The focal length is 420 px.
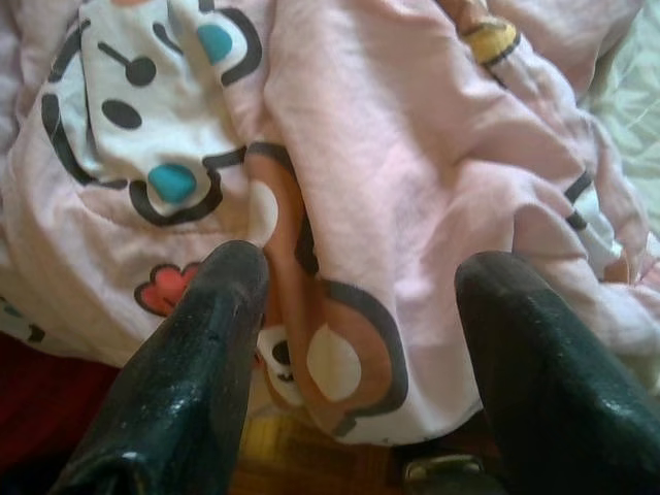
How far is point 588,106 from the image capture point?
0.269 m

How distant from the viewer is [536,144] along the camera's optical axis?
21.7cm

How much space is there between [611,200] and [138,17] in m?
0.312

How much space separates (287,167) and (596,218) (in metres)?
0.168

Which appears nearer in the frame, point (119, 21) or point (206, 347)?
point (206, 347)

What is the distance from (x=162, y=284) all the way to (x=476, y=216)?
203 millimetres

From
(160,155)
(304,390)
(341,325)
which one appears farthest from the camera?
(160,155)

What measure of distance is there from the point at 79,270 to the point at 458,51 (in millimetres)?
260

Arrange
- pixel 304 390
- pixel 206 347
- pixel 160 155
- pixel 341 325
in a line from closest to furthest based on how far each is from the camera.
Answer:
pixel 206 347 → pixel 341 325 → pixel 304 390 → pixel 160 155

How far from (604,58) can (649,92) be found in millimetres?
40

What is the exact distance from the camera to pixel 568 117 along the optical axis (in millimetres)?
226

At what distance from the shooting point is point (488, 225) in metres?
0.198

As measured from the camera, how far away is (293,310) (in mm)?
214

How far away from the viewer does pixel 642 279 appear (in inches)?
9.10

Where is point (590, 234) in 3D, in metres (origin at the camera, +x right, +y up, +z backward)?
(0.135, 0.007, -0.213)

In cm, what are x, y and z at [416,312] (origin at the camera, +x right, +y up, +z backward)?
(4.3, -3.3, -20.9)

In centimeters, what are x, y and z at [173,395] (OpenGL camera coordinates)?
(-2.1, -2.0, -5.5)

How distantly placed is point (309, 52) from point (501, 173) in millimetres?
120

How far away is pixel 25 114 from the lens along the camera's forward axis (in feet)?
0.852

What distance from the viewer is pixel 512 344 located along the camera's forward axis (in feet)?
0.240

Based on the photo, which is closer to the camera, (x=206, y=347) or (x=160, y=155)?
(x=206, y=347)

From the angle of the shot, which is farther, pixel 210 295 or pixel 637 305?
pixel 637 305

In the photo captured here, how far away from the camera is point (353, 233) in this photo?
0.199 metres
